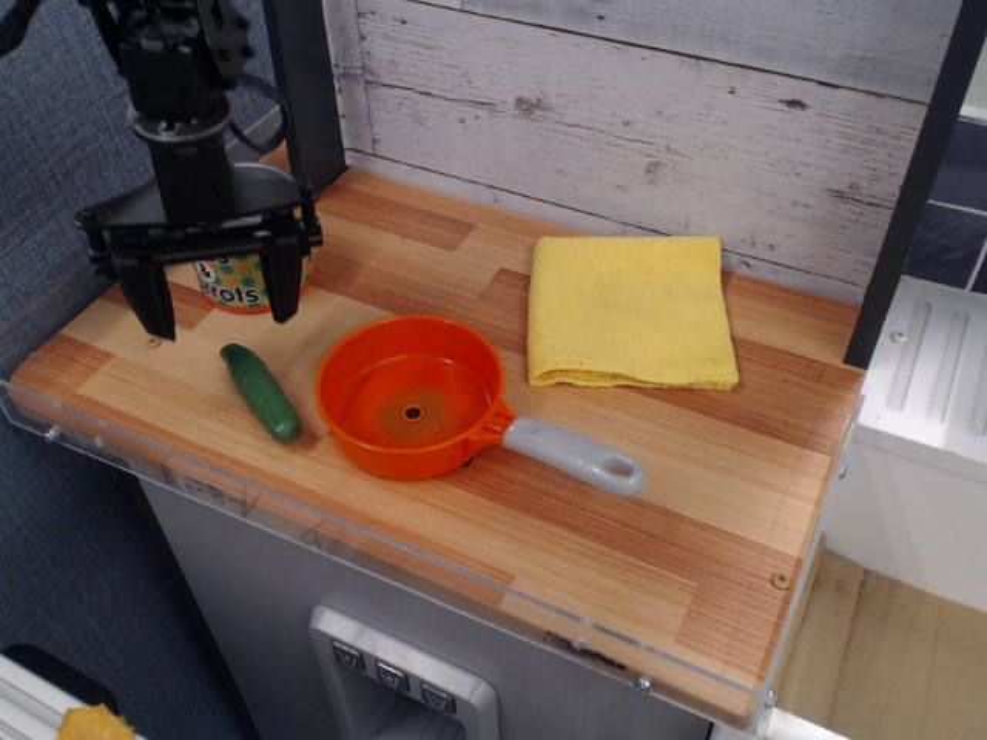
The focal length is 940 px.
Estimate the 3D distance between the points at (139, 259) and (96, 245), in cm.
1.9
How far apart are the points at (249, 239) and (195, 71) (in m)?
0.088
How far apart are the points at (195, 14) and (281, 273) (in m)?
0.116
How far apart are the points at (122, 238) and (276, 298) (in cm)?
7.2
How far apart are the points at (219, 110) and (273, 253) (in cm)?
6.8
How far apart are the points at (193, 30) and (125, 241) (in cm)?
10.0
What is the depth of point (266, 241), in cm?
42.1
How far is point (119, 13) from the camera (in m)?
0.360
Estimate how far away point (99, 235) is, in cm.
40.3
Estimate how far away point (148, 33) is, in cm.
35.0
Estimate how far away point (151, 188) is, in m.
0.415
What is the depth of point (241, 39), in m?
0.375
